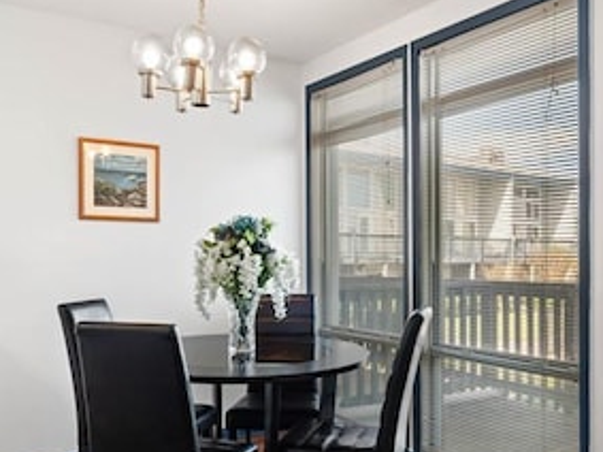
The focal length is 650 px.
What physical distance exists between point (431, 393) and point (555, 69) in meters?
1.79

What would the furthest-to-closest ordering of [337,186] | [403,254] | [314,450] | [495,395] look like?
1. [337,186]
2. [403,254]
3. [495,395]
4. [314,450]

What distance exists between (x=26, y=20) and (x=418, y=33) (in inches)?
84.4

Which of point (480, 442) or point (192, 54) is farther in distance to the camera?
point (480, 442)

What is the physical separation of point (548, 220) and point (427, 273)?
82 centimetres

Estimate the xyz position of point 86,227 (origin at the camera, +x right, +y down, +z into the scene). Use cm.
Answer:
(-123, 2, 383)

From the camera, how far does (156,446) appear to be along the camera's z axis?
210cm

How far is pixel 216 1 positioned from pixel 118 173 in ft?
3.75

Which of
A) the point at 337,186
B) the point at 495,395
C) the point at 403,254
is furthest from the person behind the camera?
the point at 337,186

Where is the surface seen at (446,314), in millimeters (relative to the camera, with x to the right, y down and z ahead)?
(788, 483, 3444)

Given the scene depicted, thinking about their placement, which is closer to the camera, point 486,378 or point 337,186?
point 486,378

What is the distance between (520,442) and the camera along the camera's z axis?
2983 mm

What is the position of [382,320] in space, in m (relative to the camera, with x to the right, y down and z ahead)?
(0.50, 0.58, 3.91)

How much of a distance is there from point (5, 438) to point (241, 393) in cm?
141

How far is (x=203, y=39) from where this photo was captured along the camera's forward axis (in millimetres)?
2691

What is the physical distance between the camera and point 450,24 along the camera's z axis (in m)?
3.42

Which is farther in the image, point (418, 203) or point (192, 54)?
point (418, 203)

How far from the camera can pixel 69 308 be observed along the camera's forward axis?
9.63ft

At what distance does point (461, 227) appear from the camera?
3355 millimetres

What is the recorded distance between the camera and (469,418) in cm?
326

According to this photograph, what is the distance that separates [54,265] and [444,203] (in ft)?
7.18

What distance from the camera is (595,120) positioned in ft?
8.71

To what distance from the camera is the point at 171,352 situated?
6.67 feet
